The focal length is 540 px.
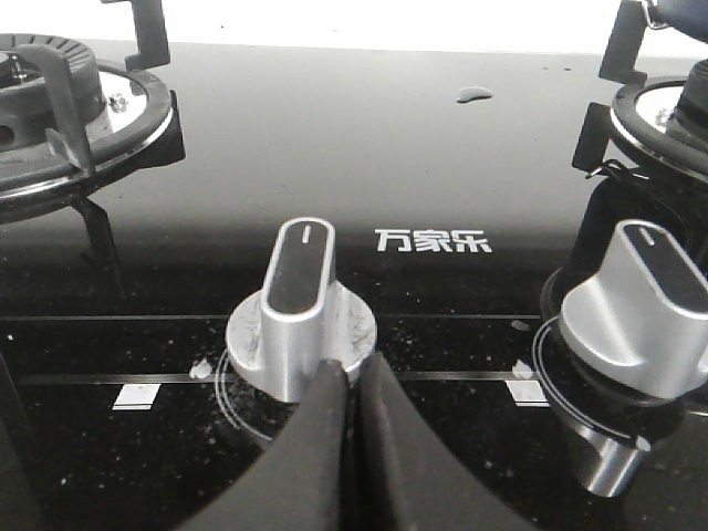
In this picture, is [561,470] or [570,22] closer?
[561,470]

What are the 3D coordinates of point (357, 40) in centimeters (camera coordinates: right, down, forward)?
(0.3, -18.9, 50.9)

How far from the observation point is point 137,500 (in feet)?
0.45

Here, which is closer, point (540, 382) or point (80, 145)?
point (540, 382)

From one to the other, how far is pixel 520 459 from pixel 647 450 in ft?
0.12

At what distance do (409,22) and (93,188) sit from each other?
375mm

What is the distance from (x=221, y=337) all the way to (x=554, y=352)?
0.11 metres

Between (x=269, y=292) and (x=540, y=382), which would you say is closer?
(x=269, y=292)

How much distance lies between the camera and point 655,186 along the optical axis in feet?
0.92

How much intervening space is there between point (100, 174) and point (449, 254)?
172mm

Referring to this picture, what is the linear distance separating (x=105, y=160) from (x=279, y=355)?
0.19 meters

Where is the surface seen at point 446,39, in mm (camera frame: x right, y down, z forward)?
(86, -192, 515)

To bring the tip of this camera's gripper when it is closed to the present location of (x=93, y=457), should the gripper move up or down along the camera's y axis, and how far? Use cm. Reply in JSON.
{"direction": "down", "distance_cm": 2.3}

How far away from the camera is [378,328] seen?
0.615 ft

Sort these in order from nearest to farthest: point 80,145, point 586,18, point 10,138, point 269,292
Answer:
point 269,292 → point 80,145 → point 10,138 → point 586,18

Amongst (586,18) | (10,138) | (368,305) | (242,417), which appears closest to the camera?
(242,417)

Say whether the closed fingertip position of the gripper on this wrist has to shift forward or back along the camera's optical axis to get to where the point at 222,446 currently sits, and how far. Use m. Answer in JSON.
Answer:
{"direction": "forward", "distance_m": 0.032}

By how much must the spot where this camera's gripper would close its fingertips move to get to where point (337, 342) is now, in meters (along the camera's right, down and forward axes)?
(-0.004, -0.006, 0.032)

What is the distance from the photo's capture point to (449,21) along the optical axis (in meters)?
0.53

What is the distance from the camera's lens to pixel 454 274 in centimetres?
21.3

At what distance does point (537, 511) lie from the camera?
0.14m

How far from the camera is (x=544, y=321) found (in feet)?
0.64

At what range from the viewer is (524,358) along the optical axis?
0.18 metres

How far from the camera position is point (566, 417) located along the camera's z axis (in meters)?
0.16

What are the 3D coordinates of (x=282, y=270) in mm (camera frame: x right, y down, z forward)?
(-19, 7, 141)

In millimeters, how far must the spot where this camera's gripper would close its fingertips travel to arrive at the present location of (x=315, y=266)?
39
